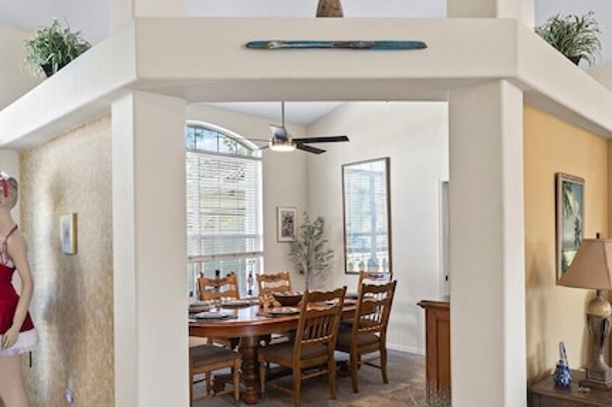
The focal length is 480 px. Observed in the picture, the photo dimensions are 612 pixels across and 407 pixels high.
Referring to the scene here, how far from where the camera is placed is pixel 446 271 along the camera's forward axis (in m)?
5.59

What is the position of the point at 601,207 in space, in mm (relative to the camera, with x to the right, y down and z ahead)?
(2283, 37, 3678)

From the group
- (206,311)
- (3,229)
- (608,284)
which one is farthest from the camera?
(206,311)

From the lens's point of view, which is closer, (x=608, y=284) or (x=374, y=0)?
(x=608, y=284)

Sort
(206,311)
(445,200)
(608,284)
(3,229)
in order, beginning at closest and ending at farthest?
(608,284) → (3,229) → (206,311) → (445,200)

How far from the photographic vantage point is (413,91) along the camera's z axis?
2.48m

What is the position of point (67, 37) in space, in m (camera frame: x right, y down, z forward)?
(-1.54, -1.07, 3.24)

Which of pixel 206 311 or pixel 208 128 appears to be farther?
pixel 208 128

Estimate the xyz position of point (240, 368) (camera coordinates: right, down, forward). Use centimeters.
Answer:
(-58, 148, 426)

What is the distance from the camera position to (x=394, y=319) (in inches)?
237

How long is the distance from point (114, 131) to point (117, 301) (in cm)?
87

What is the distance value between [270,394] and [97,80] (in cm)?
302

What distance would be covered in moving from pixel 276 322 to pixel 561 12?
419 centimetres

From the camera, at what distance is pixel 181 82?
2291 millimetres

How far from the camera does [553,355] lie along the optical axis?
279cm

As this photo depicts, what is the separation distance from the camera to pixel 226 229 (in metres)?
6.27

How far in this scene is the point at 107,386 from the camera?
2663mm

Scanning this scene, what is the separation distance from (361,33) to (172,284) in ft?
4.94

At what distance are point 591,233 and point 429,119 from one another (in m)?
2.74

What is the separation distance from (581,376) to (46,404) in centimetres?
352

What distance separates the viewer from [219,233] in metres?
6.18

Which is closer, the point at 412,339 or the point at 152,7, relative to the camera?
the point at 152,7

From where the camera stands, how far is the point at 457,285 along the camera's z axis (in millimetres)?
2328
